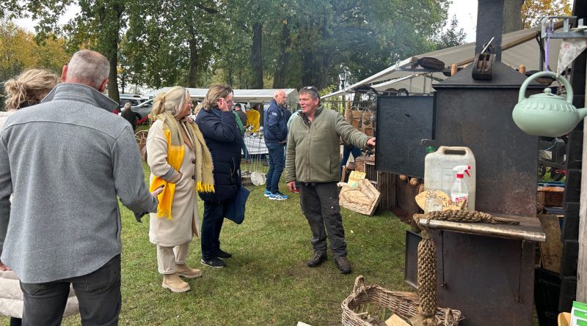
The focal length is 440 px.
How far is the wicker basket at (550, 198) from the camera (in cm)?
493.0
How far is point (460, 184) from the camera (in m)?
2.691
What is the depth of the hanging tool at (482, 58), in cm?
268.8
